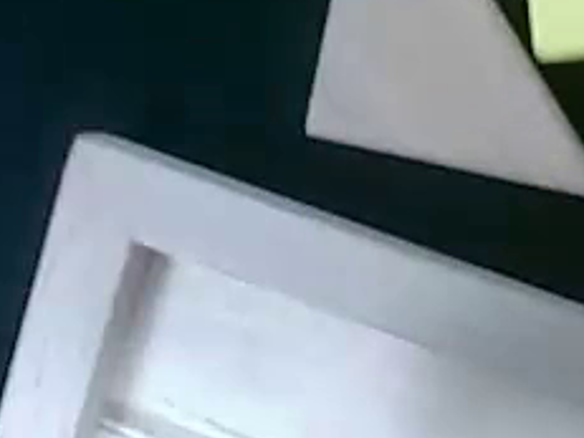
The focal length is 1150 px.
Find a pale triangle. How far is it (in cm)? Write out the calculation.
Pixel: (425, 39)
Edge pixels: (306, 117), (496, 1)
Span in pixels = √((496 − 306)² + (117 − 1)²) = 223 px
True span ≈ 2.4 cm
Depth = focal length × true span / span in pixels = 1150 × 2.4 / 223 = 12.4 cm
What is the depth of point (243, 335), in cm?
13.4
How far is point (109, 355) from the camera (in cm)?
13.5
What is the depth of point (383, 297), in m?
0.125
